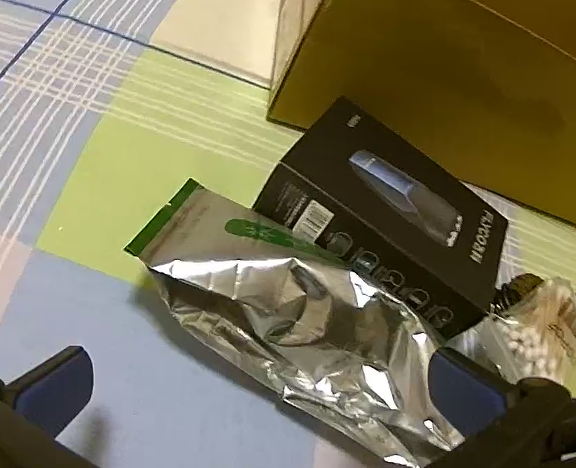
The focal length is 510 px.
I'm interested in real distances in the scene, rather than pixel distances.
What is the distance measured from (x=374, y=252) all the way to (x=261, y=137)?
0.356 ft

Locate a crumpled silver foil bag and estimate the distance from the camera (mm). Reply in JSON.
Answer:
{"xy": [316, 334], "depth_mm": 210}

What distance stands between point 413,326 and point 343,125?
119mm

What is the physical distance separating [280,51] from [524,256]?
226 mm

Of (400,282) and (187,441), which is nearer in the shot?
(187,441)

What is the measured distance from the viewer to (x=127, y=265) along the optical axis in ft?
0.76

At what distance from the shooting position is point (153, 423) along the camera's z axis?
0.641 feet

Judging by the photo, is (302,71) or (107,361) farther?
(302,71)

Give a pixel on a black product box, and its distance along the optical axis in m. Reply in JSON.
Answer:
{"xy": [385, 219], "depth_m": 0.245}

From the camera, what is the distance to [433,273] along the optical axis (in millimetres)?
238

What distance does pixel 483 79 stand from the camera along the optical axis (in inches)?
10.84

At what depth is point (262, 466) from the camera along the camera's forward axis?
201 mm

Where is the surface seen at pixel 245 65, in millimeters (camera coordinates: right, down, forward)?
(-29, -117, 341)

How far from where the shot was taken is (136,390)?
0.656 feet

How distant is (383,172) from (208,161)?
9.7cm

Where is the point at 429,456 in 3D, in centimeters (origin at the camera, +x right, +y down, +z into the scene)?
(6.2, 9.6, 20.0)

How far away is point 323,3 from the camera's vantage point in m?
0.25

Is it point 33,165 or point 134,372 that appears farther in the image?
point 33,165

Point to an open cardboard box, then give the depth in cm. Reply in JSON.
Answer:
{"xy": [468, 87], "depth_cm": 28.2}

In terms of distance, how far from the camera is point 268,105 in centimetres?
31.6
